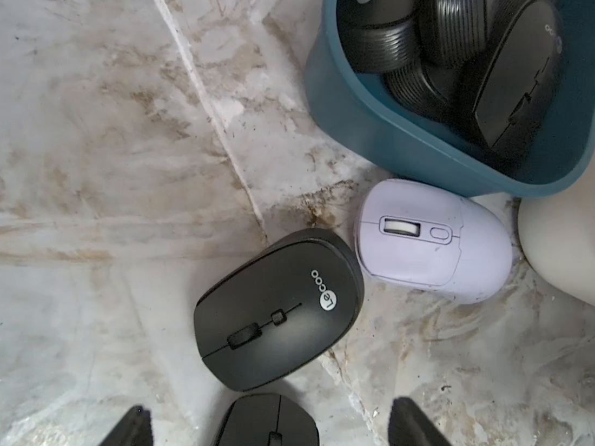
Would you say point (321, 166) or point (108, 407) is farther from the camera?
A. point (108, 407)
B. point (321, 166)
B
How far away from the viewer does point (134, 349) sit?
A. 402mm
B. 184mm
B
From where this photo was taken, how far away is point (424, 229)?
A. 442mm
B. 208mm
B
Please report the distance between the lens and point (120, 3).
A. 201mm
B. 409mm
A
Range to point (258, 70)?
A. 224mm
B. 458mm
A
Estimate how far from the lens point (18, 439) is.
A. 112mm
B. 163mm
B
